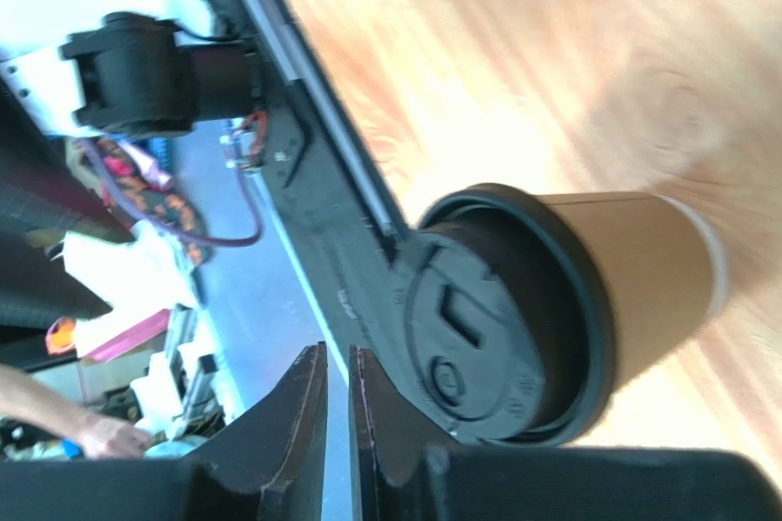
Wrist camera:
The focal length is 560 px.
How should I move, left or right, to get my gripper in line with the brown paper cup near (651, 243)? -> right
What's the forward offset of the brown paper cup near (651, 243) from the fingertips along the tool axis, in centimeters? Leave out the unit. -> 4.1
